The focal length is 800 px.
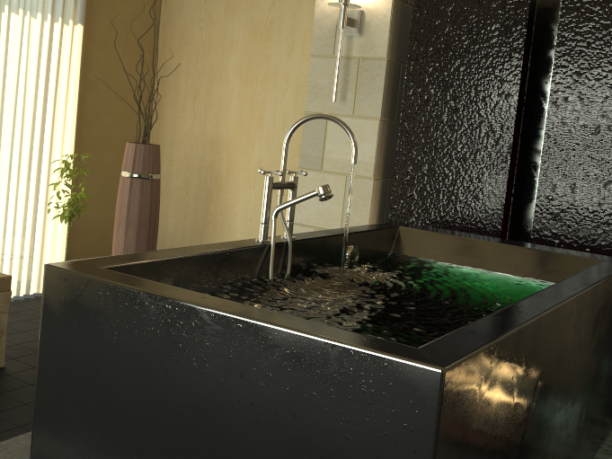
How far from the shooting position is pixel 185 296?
1.80m

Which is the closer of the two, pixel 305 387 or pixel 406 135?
pixel 305 387

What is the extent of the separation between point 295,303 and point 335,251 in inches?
31.3

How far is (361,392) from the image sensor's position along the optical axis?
1.55 m

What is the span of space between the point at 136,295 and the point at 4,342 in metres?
1.83

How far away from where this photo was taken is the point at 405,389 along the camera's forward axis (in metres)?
1.50

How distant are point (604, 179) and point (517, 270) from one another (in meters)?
0.67

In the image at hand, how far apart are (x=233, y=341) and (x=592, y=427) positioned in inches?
70.0

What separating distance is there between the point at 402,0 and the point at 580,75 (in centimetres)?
103

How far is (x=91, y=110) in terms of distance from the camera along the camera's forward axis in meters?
4.86

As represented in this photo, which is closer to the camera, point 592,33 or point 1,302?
point 1,302

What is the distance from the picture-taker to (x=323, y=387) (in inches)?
62.8

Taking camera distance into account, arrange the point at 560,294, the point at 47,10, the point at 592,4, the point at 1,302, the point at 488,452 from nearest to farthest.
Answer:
1. the point at 488,452
2. the point at 560,294
3. the point at 1,302
4. the point at 592,4
5. the point at 47,10

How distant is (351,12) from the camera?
4.15 m

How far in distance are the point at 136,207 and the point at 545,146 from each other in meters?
2.10

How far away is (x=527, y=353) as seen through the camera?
196 centimetres

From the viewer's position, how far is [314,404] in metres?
1.61

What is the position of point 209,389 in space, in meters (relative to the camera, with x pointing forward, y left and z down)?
(1.74, 0.21, 0.35)

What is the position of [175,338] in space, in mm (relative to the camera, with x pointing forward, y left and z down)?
(1785, 292, 243)

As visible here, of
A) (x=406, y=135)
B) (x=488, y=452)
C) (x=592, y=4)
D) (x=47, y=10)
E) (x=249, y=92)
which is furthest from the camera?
(x=249, y=92)

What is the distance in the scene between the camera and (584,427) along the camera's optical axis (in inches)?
110

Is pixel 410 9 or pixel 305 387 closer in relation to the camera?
pixel 305 387

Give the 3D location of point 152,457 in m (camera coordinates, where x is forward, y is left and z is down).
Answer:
(1.84, 0.35, 0.52)
